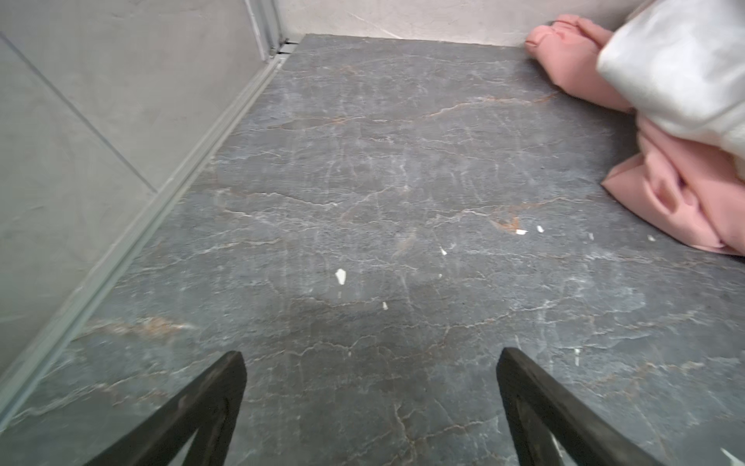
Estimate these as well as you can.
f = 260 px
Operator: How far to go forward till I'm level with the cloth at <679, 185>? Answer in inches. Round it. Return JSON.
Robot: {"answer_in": 4}
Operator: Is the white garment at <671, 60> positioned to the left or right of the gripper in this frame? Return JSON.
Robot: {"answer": "right"}
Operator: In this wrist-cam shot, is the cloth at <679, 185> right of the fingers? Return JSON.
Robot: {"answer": true}
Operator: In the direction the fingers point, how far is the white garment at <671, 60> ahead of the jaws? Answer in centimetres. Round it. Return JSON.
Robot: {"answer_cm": 15}
